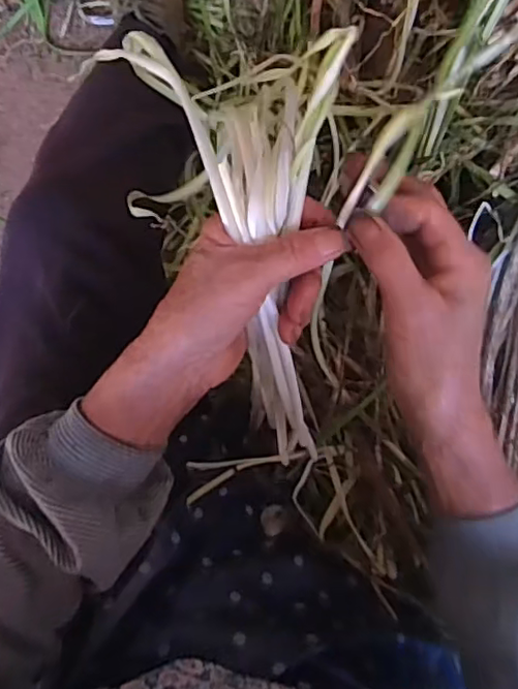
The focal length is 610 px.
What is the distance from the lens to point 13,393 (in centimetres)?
41.0

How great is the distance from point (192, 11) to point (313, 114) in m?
0.517

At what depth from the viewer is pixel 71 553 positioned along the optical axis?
11.71 inches

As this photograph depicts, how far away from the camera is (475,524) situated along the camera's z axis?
1.082 feet

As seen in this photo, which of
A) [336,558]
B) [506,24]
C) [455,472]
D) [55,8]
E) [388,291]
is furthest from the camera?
[55,8]

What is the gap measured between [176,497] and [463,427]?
22.0 centimetres

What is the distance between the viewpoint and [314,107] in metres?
0.308

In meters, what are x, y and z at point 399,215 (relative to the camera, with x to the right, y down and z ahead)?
(0.070, -0.065, 0.295)

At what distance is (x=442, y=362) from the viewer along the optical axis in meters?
0.295

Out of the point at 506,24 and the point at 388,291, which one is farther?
the point at 506,24

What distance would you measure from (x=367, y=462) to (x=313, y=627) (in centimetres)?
11.9

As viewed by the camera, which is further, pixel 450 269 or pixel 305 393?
pixel 305 393

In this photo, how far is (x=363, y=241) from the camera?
0.292 metres

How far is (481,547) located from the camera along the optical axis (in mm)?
327

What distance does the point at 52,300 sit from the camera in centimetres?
38.2

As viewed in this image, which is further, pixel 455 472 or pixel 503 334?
pixel 503 334

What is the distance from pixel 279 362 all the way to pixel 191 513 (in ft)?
0.538

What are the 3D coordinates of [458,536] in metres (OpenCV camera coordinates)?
(0.107, 0.100, 0.333)

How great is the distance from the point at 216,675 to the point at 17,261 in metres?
0.258

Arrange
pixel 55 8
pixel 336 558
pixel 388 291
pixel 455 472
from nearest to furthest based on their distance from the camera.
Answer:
pixel 388 291
pixel 455 472
pixel 336 558
pixel 55 8

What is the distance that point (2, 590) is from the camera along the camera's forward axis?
308mm

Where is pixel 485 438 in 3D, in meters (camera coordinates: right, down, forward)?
(0.114, 0.046, 0.310)

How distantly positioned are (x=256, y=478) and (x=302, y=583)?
8.8 centimetres
